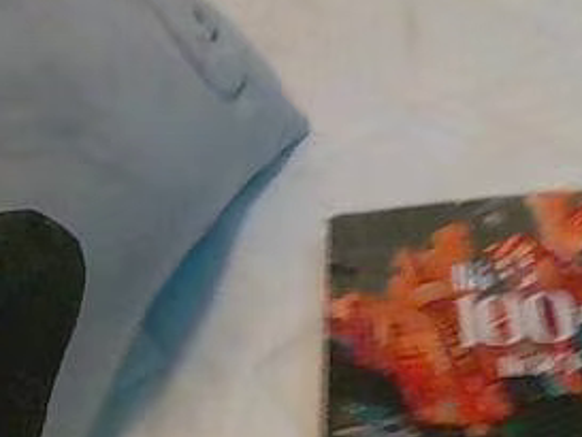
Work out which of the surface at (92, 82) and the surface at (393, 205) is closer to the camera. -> the surface at (92, 82)
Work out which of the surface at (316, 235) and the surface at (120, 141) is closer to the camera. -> the surface at (120, 141)
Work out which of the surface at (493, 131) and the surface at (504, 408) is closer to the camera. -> the surface at (504, 408)
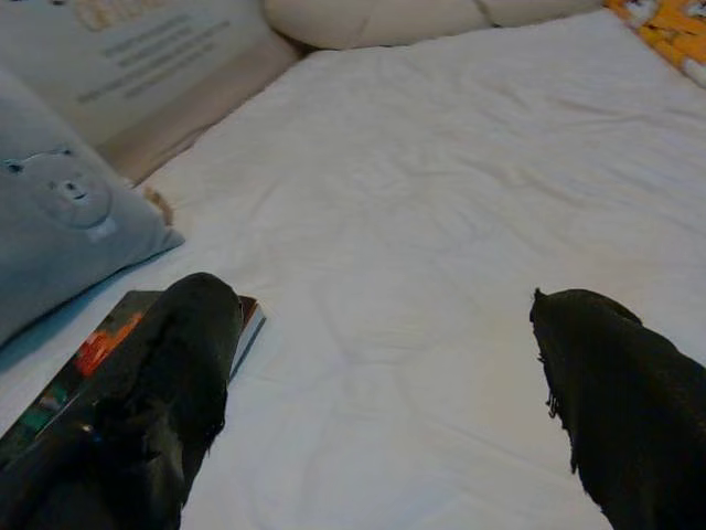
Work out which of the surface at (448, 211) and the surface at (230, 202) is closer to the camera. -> the surface at (448, 211)
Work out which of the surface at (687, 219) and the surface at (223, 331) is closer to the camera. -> the surface at (223, 331)
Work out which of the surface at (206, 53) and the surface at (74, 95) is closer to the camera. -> the surface at (74, 95)
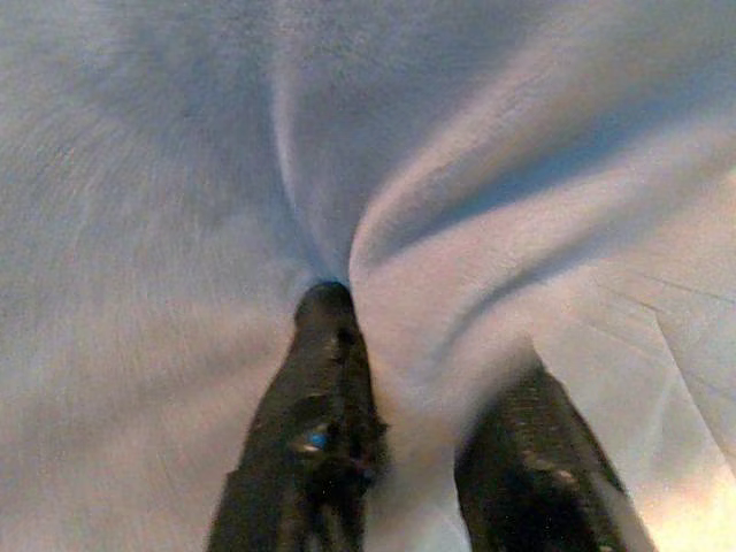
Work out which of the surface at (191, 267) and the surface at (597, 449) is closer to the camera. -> the surface at (597, 449)
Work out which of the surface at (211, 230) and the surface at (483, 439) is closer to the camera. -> the surface at (483, 439)
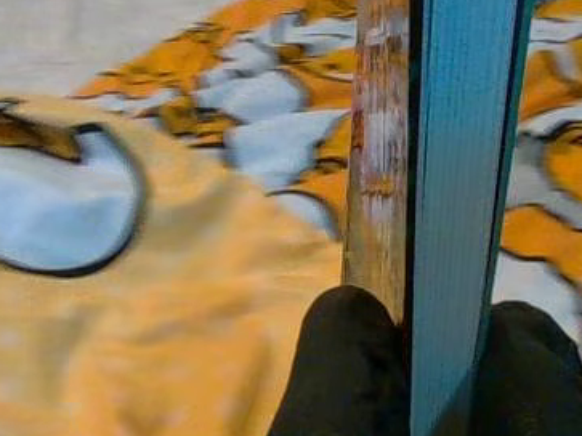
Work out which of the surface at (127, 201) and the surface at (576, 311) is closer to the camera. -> the surface at (576, 311)
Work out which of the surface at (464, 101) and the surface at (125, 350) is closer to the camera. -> the surface at (464, 101)
